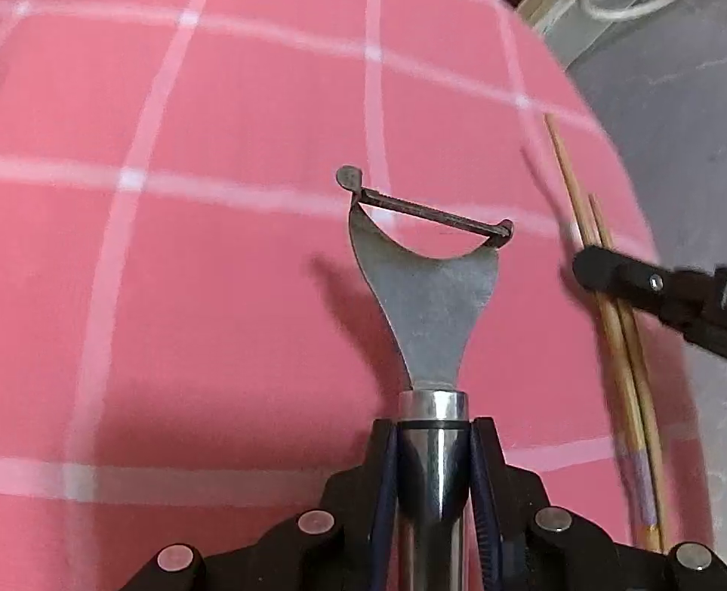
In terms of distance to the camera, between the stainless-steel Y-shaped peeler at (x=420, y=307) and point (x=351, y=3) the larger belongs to point (x=351, y=3).
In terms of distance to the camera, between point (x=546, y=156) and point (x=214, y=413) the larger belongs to point (x=546, y=156).
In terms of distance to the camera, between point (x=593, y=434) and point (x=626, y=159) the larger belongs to point (x=626, y=159).
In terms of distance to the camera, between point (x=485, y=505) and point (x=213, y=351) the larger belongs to point (x=213, y=351).
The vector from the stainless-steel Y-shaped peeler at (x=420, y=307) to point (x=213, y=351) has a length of 6.4 centimeters.
